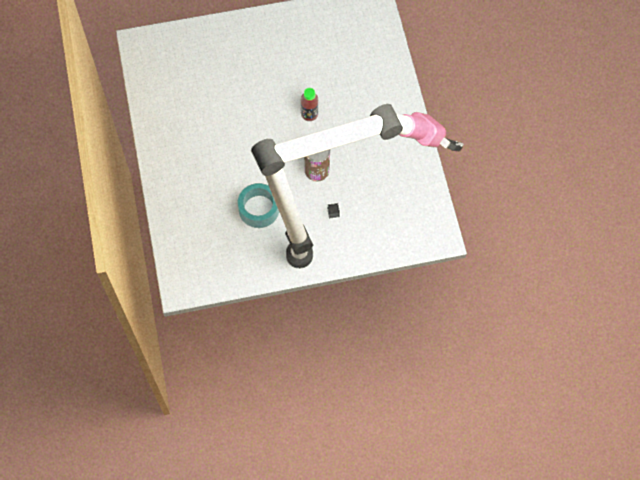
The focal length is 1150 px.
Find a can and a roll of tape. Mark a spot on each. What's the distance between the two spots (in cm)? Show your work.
Can: pixel (317, 166), depth ≈ 290.2 cm
Roll of tape: pixel (250, 217), depth ≈ 289.5 cm
Offset across the image ≈ 21.2 cm
Depth offset = 290.2 - 289.5 = 0.7 cm
Total distance = √(offset across the image² + depth offset²) = √(21.2² + 0.7²) = 21.2 cm
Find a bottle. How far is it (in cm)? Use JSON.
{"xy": [309, 105], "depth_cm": 298.3}
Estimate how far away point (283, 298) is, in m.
3.813
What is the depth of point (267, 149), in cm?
231.8
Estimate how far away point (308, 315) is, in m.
3.790
